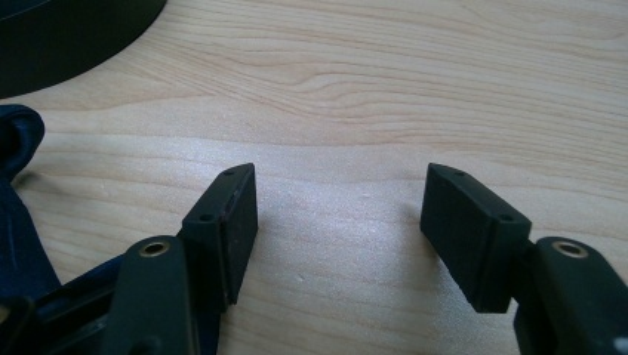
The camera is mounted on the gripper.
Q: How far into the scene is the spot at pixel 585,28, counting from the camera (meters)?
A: 0.159 m from the camera.
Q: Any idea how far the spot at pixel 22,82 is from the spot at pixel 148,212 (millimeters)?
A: My estimate is 85 mm.
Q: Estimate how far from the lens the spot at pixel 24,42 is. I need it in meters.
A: The spot at pixel 24,42 sits about 0.122 m away.
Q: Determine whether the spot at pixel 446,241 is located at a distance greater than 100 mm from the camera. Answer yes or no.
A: no
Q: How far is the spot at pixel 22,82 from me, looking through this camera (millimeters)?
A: Depth: 133 mm.
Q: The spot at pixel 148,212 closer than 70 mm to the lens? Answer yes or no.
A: no
